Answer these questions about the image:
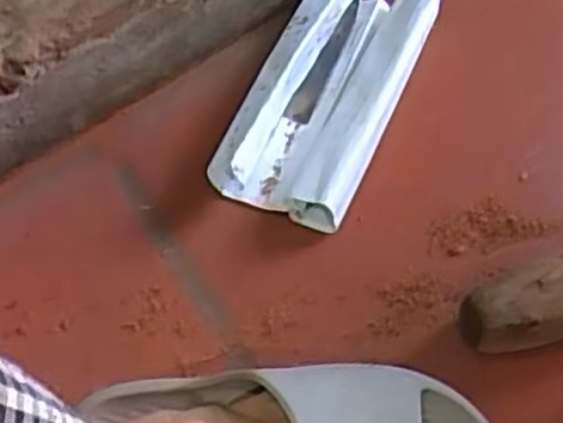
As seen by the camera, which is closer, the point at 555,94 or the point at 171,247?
the point at 171,247

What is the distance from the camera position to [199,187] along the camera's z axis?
0.58 metres

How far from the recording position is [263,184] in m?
0.58

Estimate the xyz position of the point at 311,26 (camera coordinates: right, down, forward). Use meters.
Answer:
(0.023, -0.142, 0.614)

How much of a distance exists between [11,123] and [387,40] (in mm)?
289

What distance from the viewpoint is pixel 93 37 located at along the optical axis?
54.5 cm

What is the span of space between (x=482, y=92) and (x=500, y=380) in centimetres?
22.1

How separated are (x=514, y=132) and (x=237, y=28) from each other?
23.0 cm

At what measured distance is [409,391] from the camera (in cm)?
46.0

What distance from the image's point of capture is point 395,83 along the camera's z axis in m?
0.60

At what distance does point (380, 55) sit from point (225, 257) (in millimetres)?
199

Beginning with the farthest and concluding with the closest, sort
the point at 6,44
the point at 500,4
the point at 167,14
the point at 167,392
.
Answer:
the point at 500,4 → the point at 167,14 → the point at 6,44 → the point at 167,392

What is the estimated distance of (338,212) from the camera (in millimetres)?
547

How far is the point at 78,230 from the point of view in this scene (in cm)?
54.8

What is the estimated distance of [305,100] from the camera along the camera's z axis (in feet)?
2.04

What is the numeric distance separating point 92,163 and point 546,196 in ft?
1.09

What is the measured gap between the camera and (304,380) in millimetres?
459

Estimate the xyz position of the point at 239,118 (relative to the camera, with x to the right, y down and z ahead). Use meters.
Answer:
(-0.030, -0.065, 0.567)

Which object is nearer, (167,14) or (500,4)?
(167,14)

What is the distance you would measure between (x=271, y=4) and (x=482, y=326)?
0.32 metres

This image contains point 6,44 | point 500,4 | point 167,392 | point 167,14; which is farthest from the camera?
point 500,4

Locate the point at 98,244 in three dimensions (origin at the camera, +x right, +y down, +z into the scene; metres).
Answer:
(-0.124, 0.022, 0.545)
